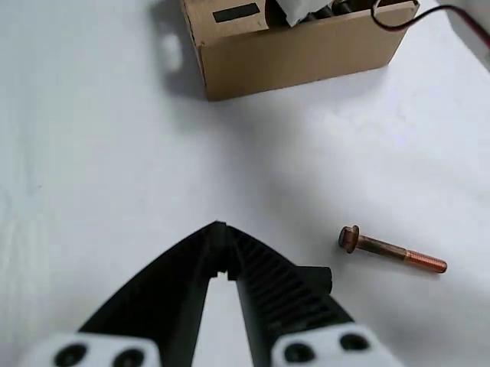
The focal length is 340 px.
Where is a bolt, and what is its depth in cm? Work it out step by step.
Position in the image: (390, 251)
Opposite edges: (339, 236), (443, 260)
Span in the image = sqrt((443 - 339)**2 + (260 - 236)**2) = 107 px
Physical span ~ 7.3 cm
Depth = focal length * physical span / span in the image = 340 * 7.3 / 107 = 23.2 cm
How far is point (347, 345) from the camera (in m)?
0.08
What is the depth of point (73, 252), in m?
0.26
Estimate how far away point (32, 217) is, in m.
0.27
